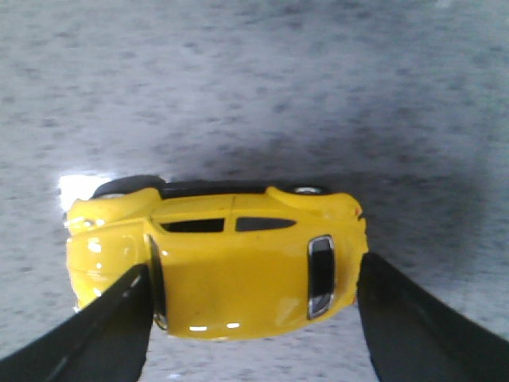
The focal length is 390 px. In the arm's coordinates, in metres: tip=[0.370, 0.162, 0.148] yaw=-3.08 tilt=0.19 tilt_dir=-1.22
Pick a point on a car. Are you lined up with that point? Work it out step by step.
Car: at (248, 259)
Spot straight below the gripper: (262, 289)
Offset right in the picture ≈ -0.003 m
Offset up in the picture ≈ 0.012 m
Picture right, in the arm's axes = (cos(yaw), sin(yaw)) = (cos(-3.08), sin(-3.08)) = (-0.998, -0.062)
Picture up, in the arm's axes = (-sin(yaw), cos(yaw)) = (0.062, -0.998)
Move = offset right · picture right + offset up · picture up = -0.003 · (-0.998, -0.062) + 0.012 · (0.062, -0.998) = (0.004, -0.012) m
Target = tip + move = (0.370, 0.162) + (0.004, -0.012) = (0.374, 0.150) m
Length of the move = √(0.004² + (-0.012)²) = 0.013 m
Lined up (within 0.02 m)? 0.013 < 0.02, so yes
